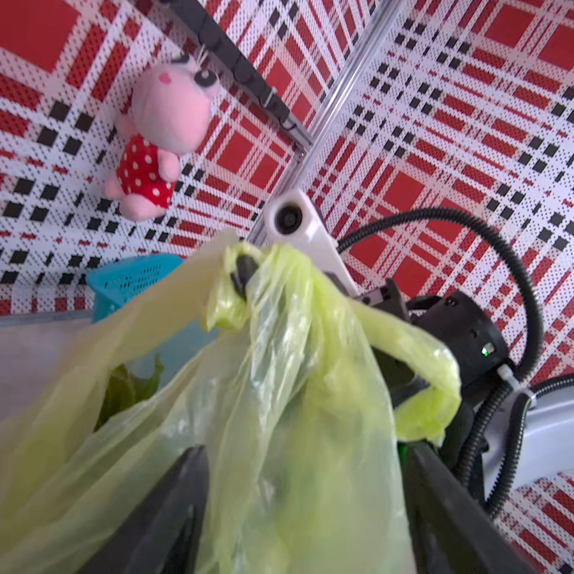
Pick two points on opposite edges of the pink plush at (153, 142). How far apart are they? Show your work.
Real span ≈ 20.2 cm
Edge pixels: (119, 209), (195, 61)
Span in the image = sqrt((195 - 119)^2 + (209 - 61)^2) = 166 px
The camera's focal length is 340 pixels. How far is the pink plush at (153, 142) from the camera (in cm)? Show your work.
Distance = focal length * real span / span in the image = 340 * 20.2 / 166 = 41.4 cm
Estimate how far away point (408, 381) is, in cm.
15.5
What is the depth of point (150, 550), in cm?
6.3
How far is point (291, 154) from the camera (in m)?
0.816
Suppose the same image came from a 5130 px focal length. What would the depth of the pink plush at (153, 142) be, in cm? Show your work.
Distance = focal length * real span / span in the image = 5130 * 20.2 / 166 = 624.3 cm
